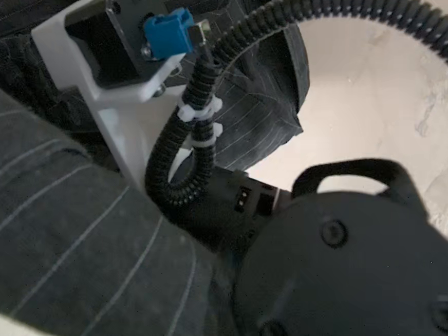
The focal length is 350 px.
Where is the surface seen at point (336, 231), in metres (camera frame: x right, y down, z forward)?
(0.027, 0.014, 0.091)

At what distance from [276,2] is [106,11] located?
0.055 metres

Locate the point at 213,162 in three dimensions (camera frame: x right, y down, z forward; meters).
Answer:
(-0.006, -0.003, 0.157)

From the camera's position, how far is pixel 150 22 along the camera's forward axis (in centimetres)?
11.6

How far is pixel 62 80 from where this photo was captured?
128 millimetres

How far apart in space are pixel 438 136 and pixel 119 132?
1.624 ft

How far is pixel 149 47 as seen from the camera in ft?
0.394

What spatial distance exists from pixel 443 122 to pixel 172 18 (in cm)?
49.8

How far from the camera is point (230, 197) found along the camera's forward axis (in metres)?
0.170

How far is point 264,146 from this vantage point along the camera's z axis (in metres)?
0.316

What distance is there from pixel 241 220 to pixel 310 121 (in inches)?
8.81

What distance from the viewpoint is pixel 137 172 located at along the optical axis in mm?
150

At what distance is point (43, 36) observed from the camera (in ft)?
0.391

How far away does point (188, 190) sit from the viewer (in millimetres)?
161

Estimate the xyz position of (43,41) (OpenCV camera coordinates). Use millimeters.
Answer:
(-69, -45, 120)

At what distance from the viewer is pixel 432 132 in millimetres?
489
